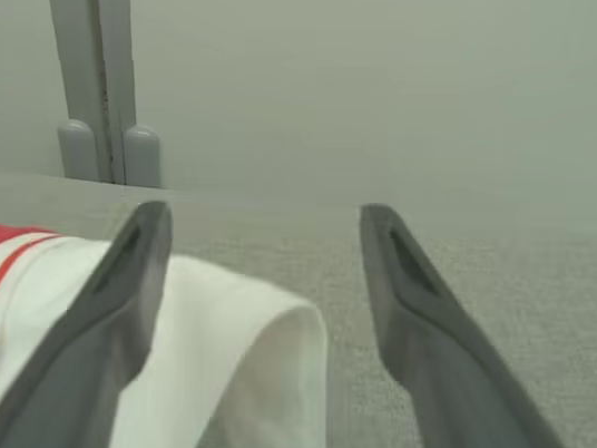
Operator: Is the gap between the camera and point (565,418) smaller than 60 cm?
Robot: yes
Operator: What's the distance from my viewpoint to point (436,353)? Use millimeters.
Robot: Depth: 80 mm.
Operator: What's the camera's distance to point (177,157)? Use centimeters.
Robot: About 61.7 cm from the camera.
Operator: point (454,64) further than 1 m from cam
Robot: no
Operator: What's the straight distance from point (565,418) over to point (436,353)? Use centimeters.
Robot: Roughly 19.3 cm.
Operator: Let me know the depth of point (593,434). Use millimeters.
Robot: Approximately 237 mm.
